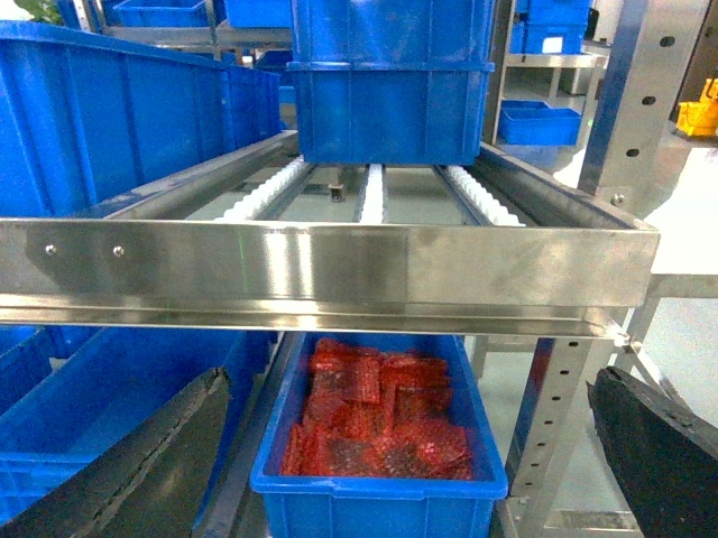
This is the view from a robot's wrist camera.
Estimate the camera's range to the spot at pixel column 212, row 454. Tell me briefly. Maybe 9.1 centimeters.
Estimate the camera's range to the spot at pixel column 43, row 228. Answer in a sentence. The depth is 36.2 centimeters.
Between the spot at pixel column 494, row 89 and the spot at pixel column 212, row 454, what's the distance? Answer in a sentence. That's roughly 107.0 centimeters.
